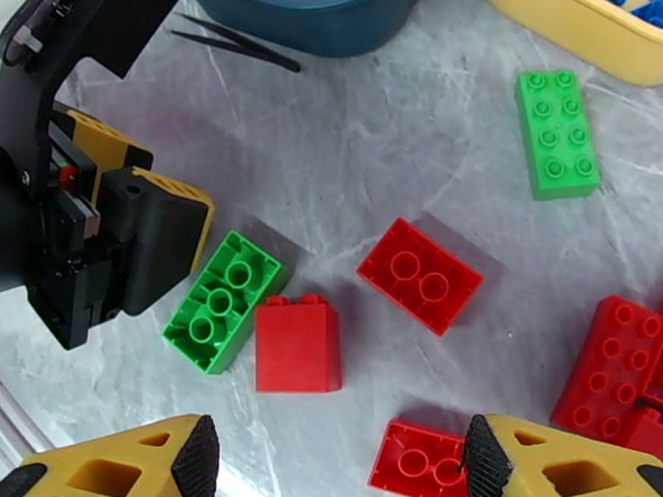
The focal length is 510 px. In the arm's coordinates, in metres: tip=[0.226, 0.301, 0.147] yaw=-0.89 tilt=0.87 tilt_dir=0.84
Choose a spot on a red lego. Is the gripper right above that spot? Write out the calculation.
Red lego: pixel (425, 456)
Where the gripper would land: (397, 405)
Gap right in the picture ≈ 0.013 m
Gap up in the picture ≈ -0.024 m
Picture right, in the arm's axes = (cos(yaw), sin(yaw)) = (cos(-0.89), sin(-0.89)) = (0.629, -0.777)
Picture up, in the arm's axes = (-sin(yaw), cos(yaw)) = (0.777, 0.629)
Move = gap right · picture right + gap up · picture up = 0.013 · (0.629, -0.777) + (-0.024) · (0.777, 0.629) = (-0.010, -0.025) m
Target = tip + move = (0.226, 0.301) + (-0.010, -0.025) = (0.216, 0.276) m
Distance to move = √((-0.010)² + (-0.025)²) = 0.027 m
Lined up (within 0.02 m)? 0.027 ≥ 0.02, so no
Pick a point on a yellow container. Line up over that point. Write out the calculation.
Yellow container: pixel (587, 26)
Where the gripper would land: (397, 405)
Gap right in the picture ≈ 0.110 m
Gap up in the picture ≈ 0.169 m
Picture right, in the arm's axes = (cos(yaw), sin(yaw)) = (cos(-0.89), sin(-0.89)) = (0.629, -0.777)
Picture up, in the arm's axes = (-sin(yaw), cos(yaw)) = (0.777, 0.629)
Move = gap right · picture right + gap up · picture up = 0.110 · (0.629, -0.777) + 0.169 · (0.777, 0.629) = (0.201, 0.021) m
Target = tip + move = (0.226, 0.301) + (0.201, 0.021) = (0.427, 0.322) m
Distance to move = √(0.201² + 0.021²) = 0.202 m
Lined up before the move (within 0.02 m)? 0.202 ≥ 0.02, so no
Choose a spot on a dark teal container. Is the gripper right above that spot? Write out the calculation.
Dark teal container: pixel (324, 14)
Where the gripper would land: (397, 405)
Gap right in the picture ≈ -0.021 m
Gap up in the picture ≈ 0.176 m
Picture right, in the arm's axes = (cos(yaw), sin(yaw)) = (cos(-0.89), sin(-0.89)) = (0.629, -0.777)
Picture up, in the arm's axes = (-sin(yaw), cos(yaw)) = (0.777, 0.629)
Move = gap right · picture right + gap up · picture up = -0.021 · (0.629, -0.777) + 0.176 · (0.777, 0.629) = (0.124, 0.127) m
Target = tip + move = (0.226, 0.301) + (0.124, 0.127) = (0.350, 0.428) m
Distance to move = √(0.124² + 0.127²) = 0.177 m
Lined up (within 0.02 m)? 0.177 ≥ 0.02, so no
